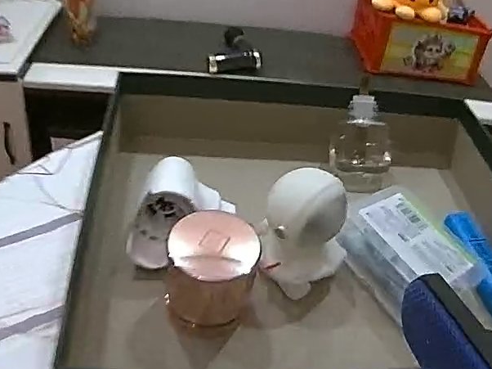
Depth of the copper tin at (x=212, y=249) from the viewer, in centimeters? The copper tin at (x=212, y=249) is at a depth of 23.6 cm.
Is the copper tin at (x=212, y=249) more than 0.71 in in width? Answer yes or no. yes
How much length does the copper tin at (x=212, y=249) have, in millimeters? From one end to the other, the copper tin at (x=212, y=249) is roughly 60 mm.
